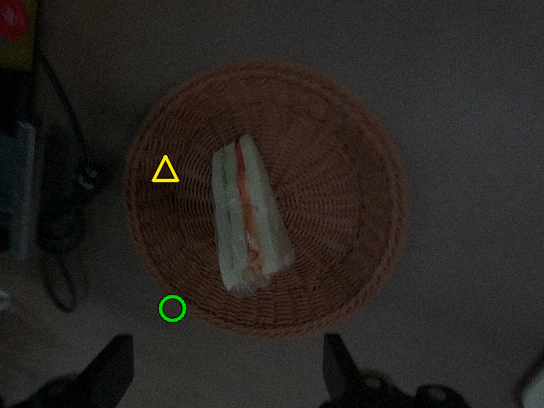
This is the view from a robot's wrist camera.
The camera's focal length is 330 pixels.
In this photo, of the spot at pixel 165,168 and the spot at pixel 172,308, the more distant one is the spot at pixel 172,308.
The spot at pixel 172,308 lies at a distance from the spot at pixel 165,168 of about nineteen centimetres.
